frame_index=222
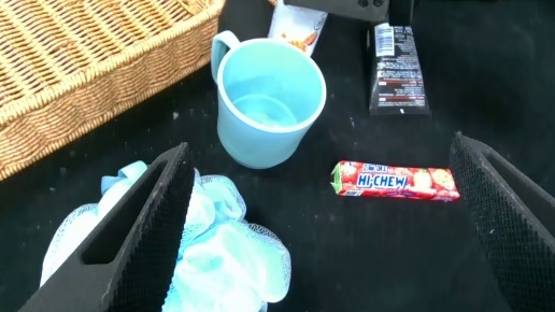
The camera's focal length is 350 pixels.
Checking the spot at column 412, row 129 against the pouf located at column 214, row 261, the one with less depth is the pouf located at column 214, row 261.
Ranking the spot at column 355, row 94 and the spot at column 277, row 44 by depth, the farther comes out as the spot at column 355, row 94.
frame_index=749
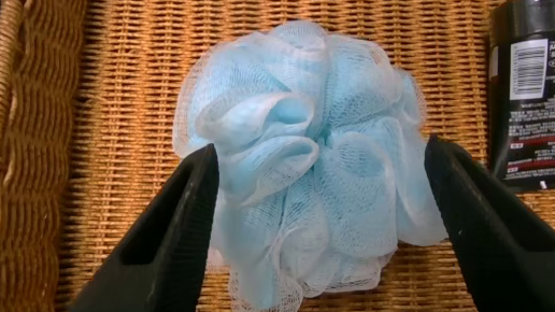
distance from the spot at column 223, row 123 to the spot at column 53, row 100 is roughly 14.1 centimetres
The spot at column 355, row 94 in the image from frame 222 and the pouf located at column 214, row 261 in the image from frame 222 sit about 25.4 centimetres from each other.
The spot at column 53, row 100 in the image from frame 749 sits 21.8 centimetres from the camera.
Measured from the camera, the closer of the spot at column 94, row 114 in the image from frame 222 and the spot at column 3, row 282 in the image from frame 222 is the spot at column 3, row 282 in the image from frame 222.
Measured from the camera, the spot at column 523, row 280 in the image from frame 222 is 8.1 centimetres away.
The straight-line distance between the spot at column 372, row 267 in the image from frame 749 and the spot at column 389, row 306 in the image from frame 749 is 8.9 centimetres.
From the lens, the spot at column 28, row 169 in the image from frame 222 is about 28.4 centimetres away.
